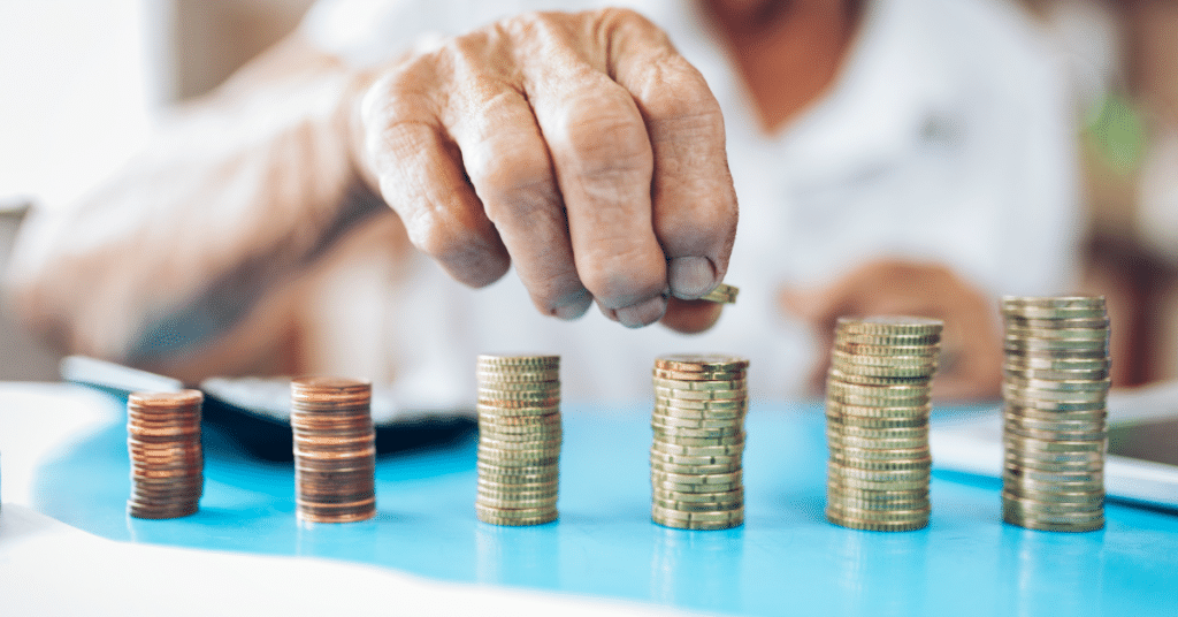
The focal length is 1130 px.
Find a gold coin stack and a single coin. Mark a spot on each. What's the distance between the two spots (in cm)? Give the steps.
Gold coin stack: pixel (1054, 412), depth ≈ 25.6 cm
Single coin: pixel (889, 325), depth ≈ 25.4 cm
Difference across the image ≈ 4.3 cm
Depth difference = 25.6 − 25.4 = 0.2 cm
Straight-line distance = √(difference across the image² + depth difference²) = √(4.3² + 0.2²) = 4.3 cm
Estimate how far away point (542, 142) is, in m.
0.236
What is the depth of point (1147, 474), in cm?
27.0
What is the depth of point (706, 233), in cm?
23.9
